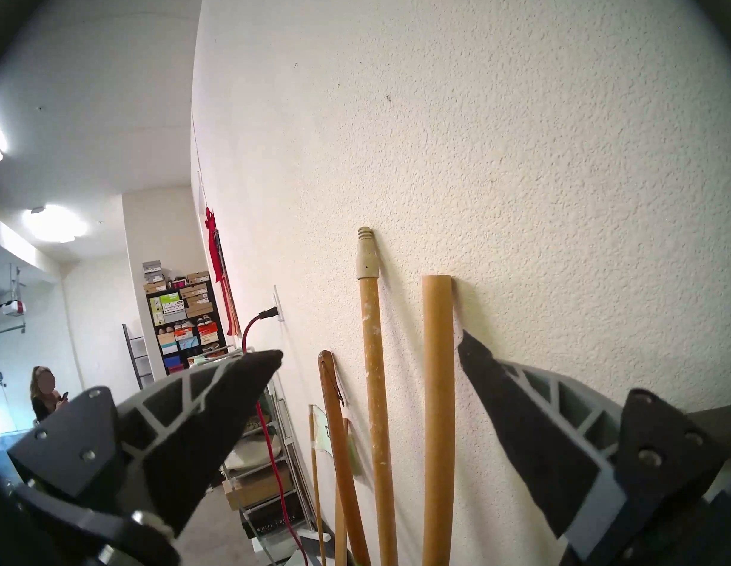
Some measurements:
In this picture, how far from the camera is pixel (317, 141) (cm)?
Its depth is about 48 cm.

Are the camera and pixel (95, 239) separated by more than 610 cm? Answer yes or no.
No.

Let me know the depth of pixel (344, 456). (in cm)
Roughly 54 cm.

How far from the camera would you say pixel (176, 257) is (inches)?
Close to 134 in.

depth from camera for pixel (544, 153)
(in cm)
Depth: 20 cm.

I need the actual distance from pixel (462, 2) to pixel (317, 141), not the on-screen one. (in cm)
I get 32 cm.

